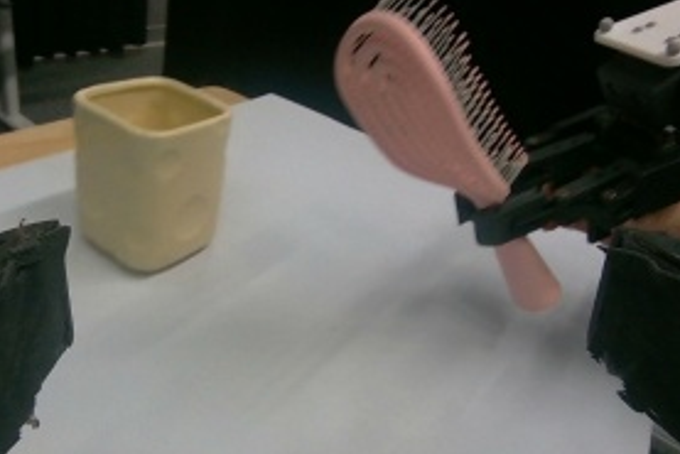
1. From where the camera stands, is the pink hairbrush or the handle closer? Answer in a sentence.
The pink hairbrush is closer.
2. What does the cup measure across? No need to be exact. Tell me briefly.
Something like 10cm.
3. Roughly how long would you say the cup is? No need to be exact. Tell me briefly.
Maybe 14cm.
